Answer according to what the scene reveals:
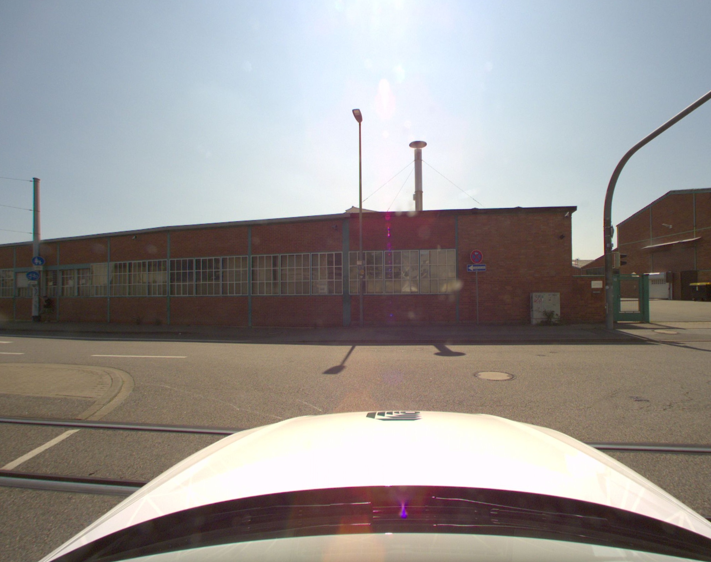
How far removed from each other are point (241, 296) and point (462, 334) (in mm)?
11183

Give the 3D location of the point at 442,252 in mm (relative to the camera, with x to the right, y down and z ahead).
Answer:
(3979, -1258, 14548)

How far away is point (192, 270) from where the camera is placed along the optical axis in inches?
756

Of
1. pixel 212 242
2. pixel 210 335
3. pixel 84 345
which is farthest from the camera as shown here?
pixel 212 242

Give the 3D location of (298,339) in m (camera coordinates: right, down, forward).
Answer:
(-1.99, 2.14, 12.25)

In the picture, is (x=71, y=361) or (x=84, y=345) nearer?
(x=71, y=361)

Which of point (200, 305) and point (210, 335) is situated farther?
point (200, 305)

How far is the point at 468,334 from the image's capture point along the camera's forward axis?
1161 centimetres

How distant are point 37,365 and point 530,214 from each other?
1675 cm

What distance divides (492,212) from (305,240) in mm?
8756

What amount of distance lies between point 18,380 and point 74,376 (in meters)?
1.02

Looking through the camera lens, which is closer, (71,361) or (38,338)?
(71,361)

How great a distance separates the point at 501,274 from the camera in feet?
46.1

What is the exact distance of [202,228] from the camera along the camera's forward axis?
18014 mm

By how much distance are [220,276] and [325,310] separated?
19.6 ft

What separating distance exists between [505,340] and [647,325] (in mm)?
7032

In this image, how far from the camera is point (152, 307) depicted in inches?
760

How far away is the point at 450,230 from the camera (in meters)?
14.5

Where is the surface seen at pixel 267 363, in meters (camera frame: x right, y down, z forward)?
(-1.97, 1.89, 7.84)

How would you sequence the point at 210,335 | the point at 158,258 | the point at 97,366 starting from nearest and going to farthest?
the point at 97,366
the point at 210,335
the point at 158,258

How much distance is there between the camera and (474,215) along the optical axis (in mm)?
14253

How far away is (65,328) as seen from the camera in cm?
1916

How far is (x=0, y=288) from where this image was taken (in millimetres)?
26344
